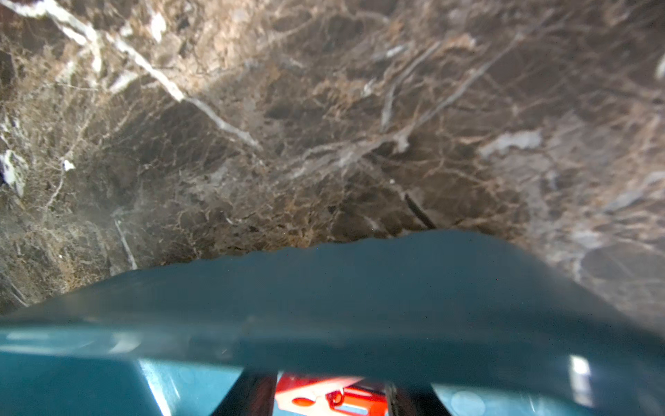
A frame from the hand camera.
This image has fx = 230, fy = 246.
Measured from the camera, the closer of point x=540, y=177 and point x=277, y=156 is point x=540, y=177.
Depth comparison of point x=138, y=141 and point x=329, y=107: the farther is point x=138, y=141.
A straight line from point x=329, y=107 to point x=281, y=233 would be 5.2cm long.
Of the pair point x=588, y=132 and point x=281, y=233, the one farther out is point x=281, y=233.
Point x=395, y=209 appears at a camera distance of 8.5cm.
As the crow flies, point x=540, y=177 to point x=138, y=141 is 16.4cm.
